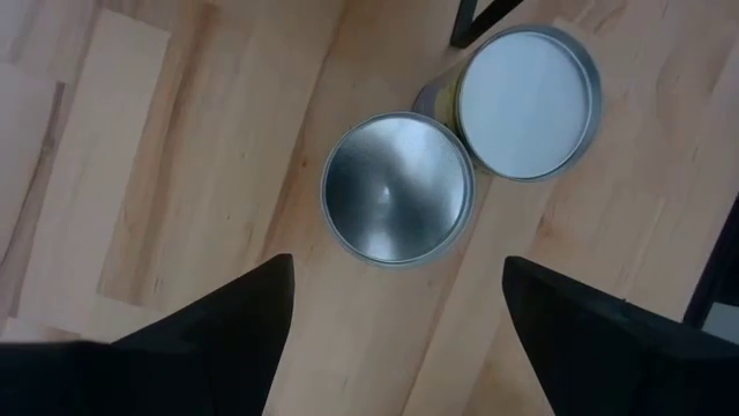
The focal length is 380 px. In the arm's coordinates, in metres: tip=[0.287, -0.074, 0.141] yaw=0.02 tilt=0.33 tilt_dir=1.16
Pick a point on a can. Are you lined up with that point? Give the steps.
Can: at (516, 99)
Going straight down, the gripper lands at: (376, 247)
Gap right in the image ≈ 0.061 m
Gap up in the image ≈ 0.065 m
Image right, in the arm's axes = (cos(yaw), sin(yaw)) = (cos(0.02), sin(0.02)) = (1.000, 0.020)
Image up, in the arm's axes = (-sin(yaw), cos(yaw)) = (-0.020, 1.000)
Move = gap right × image right + gap up × image up = 0.061 × (1.000, 0.020) + 0.065 × (-0.020, 1.000) = (0.060, 0.066) m
Goal = tip + move = (0.287, -0.074) + (0.060, 0.066) = (0.347, -0.008) m
Distance to move = √(0.060² + 0.066²) = 0.089 m
Lined up (within 0.02 m)? 0.089 ≥ 0.02, so no
